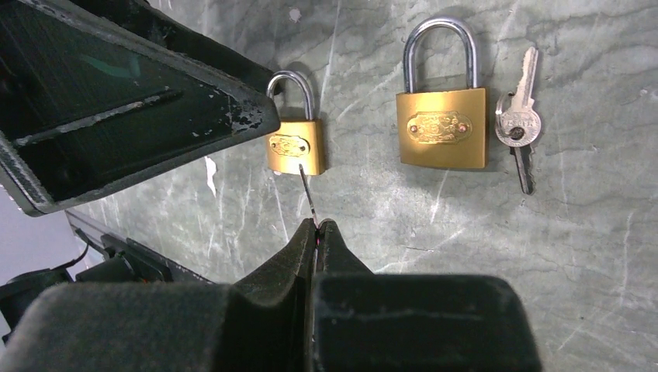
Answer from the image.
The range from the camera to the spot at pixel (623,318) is 12.8 cm.
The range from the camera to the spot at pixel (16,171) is 9.9 cm.
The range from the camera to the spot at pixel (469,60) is 12.4 cm.
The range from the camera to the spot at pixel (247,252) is 28.2 cm.
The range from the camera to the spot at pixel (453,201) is 15.5 cm.
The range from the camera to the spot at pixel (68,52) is 10.1 cm.
